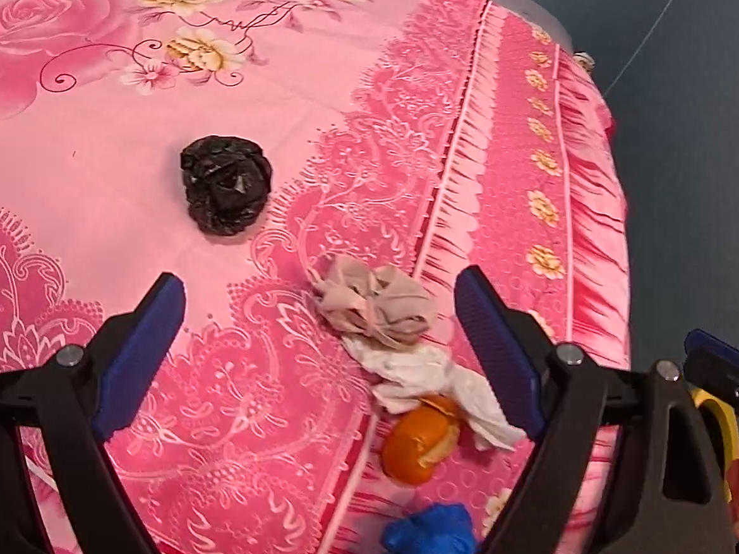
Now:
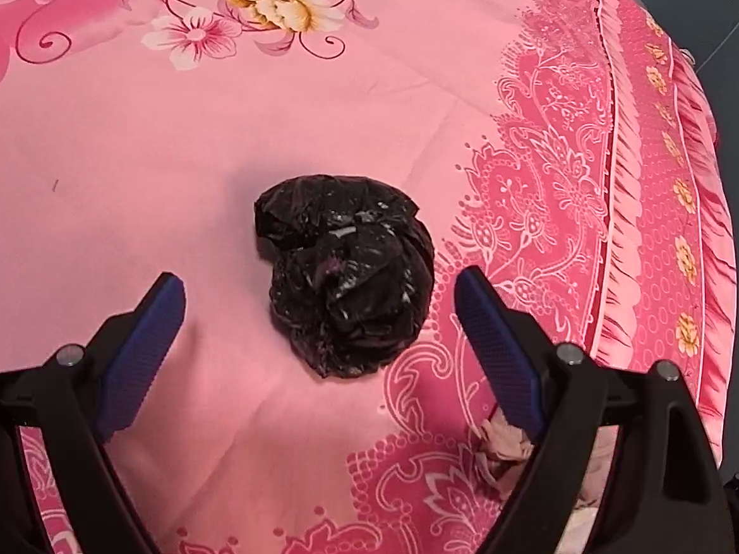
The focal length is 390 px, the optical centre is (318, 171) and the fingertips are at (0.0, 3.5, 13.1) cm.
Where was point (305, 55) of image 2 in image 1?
[217, 85]
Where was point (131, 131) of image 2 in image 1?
[115, 127]
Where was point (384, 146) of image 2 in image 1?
[262, 131]
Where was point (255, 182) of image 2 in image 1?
[182, 145]
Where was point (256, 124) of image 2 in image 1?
[186, 122]
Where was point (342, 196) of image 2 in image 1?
[219, 141]
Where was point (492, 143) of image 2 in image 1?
[338, 128]
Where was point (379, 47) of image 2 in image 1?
[266, 76]
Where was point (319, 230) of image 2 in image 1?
[207, 155]
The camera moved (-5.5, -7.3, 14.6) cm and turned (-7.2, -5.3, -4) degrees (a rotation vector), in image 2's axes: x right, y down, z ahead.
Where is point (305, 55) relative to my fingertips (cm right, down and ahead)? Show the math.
Same point in image 1: (217, 85)
Lens distortion: too large to triangulate
Depth by eye ~ 24.6 cm
Right of the camera ~ -0.9 cm
Down from the camera ~ -7.6 cm
Offset = (right, down, depth) - fingertips = (-0.9, -7.6, 24.6) - (0.0, 3.5, 13.1) = (-0.9, -11.1, 11.5) cm
Is that point where the fingertips would close? no
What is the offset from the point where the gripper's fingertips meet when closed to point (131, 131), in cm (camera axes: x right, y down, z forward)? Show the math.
Same point in image 1: (115, 127)
Lens distortion: too large to triangulate
Depth by eye ~ 18.3 cm
Right of the camera ~ -9.7 cm
Down from the camera ~ -2.1 cm
Offset = (right, down, depth) - fingertips = (-9.7, -2.1, 18.3) - (0.0, 3.5, 13.1) = (-9.7, -5.6, 5.2) cm
Is that point where the fingertips would close? no
